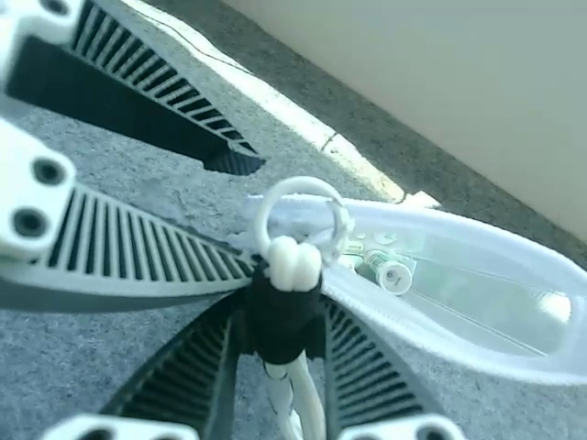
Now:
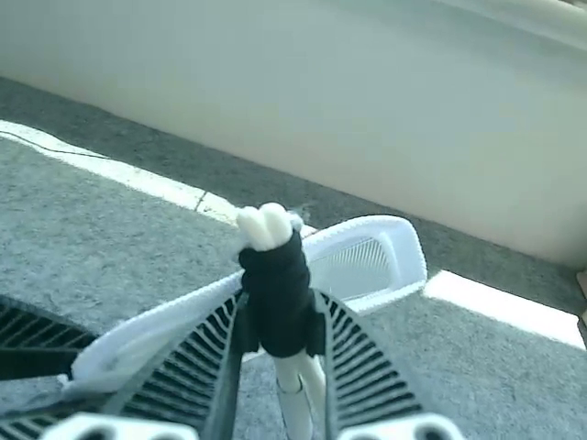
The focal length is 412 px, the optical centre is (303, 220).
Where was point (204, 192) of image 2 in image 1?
[334, 133]
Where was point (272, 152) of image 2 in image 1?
[413, 108]
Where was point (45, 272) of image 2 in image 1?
[179, 170]
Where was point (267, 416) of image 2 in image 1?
hidden
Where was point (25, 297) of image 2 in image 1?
[159, 187]
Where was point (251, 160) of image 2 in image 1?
[388, 112]
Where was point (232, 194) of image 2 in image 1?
[361, 142]
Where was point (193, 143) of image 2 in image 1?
[333, 79]
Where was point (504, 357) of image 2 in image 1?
out of view
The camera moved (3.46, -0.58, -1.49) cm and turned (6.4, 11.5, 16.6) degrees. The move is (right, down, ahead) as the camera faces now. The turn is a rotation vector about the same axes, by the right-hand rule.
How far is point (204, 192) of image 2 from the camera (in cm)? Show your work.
In image 1: (334, 133)
Lens distortion: small
Without the rotation = (334, 133) rotated by (-6.4, -11.5, -16.6) degrees = (233, 186)
Parallax in x = 233 - 204 = 29 px
Pixels from centre = 233 - 303 = -70 px
Depth = (focal length * move right - pixels from centre * move ahead) / parallax = (412 * 3.46 - (-70) * (-1.49)) / 29 = (1425.52 - 104.3) / 29 = 1321.22 / 29 = 45.6 cm
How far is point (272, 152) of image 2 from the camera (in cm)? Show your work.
In image 1: (413, 108)
Lens distortion: small
Without the rotation = (413, 108) rotated by (-6.4, -11.5, -16.6) degrees = (299, 144)
Parallax in x = 299 - 272 = 27 px
Pixels from centre = 299 - 303 = -4 px
Depth = (focal length * move right - pixels from centre * move ahead) / parallax = (412 * 3.46 - (-4) * (-1.49)) / 27 = (1425.52 - 5.96) / 27 = 1419.56 / 27 = 52.6 cm
